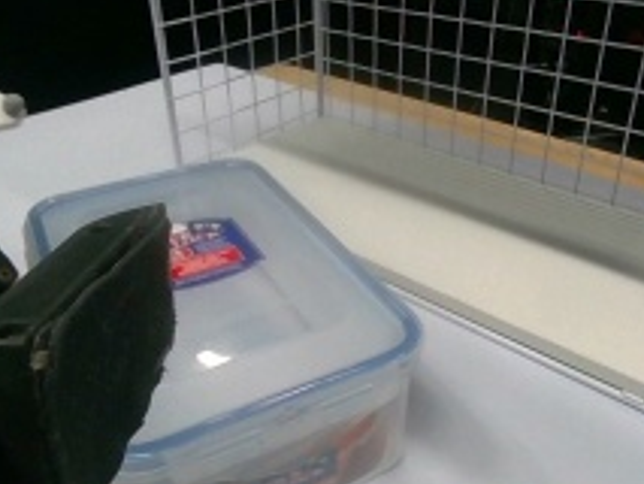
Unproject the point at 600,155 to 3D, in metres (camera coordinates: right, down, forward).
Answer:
(0.223, -0.069, 0.511)

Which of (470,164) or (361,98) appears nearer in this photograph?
(470,164)

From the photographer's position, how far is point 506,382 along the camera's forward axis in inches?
12.46

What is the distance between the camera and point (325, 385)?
22.5cm

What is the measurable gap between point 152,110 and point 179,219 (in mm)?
361

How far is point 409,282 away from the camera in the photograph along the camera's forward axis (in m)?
0.372

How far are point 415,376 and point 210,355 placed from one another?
123 millimetres

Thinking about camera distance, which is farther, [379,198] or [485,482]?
[379,198]

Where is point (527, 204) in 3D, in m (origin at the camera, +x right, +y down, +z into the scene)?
(0.140, -0.026, 0.440)

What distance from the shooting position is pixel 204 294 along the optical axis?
26.7 cm

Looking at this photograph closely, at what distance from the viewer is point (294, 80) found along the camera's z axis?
71.6cm

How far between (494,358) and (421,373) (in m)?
0.040

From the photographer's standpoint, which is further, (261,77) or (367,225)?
(261,77)

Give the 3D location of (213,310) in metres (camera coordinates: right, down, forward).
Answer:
(-0.042, 0.026, 0.260)

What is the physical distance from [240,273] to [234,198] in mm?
66

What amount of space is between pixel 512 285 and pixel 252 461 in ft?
0.635

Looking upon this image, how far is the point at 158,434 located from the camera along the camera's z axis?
0.210 m

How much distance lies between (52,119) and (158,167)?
0.541 feet

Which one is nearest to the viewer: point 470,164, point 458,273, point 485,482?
point 485,482

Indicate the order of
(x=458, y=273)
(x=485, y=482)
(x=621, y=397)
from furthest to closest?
1. (x=458, y=273)
2. (x=621, y=397)
3. (x=485, y=482)

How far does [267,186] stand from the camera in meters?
0.346

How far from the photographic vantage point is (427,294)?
1.201 ft

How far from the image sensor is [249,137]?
576 millimetres
